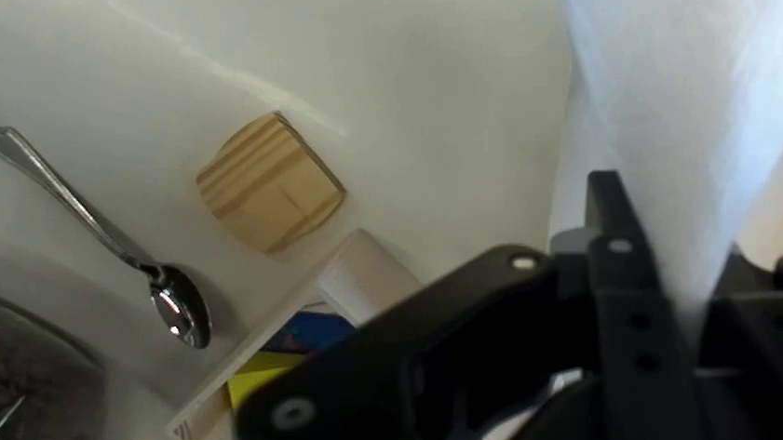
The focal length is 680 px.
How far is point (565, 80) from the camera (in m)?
0.332
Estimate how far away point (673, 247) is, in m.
0.129
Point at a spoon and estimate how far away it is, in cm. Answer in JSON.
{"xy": [102, 232], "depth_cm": 39.4}
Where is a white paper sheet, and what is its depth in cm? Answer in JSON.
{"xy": [701, 26], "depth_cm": 14.8}
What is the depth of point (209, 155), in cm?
37.2
